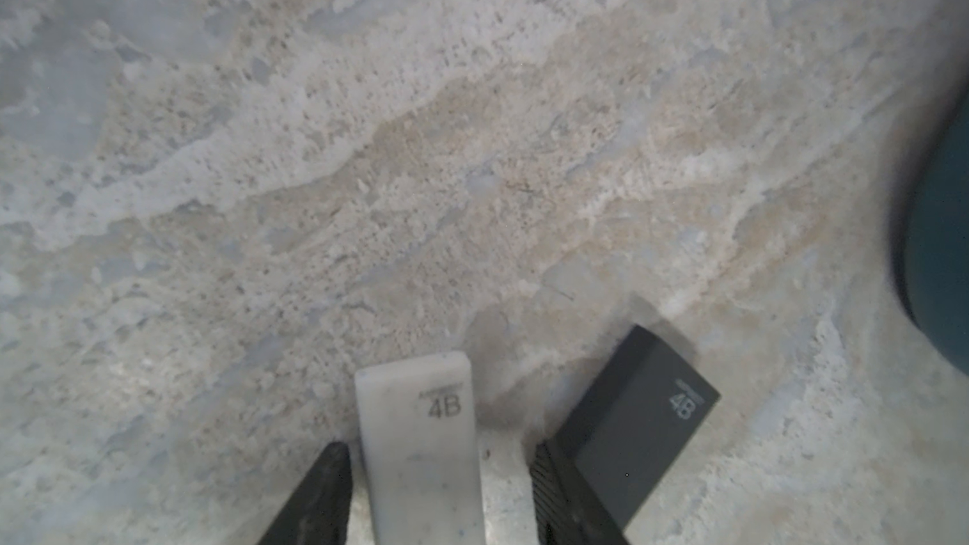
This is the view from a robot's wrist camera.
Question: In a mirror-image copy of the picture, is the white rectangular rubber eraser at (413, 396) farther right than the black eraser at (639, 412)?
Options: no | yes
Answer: yes

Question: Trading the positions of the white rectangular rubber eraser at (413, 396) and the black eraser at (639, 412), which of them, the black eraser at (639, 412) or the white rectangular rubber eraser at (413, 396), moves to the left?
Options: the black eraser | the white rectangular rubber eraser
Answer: the black eraser

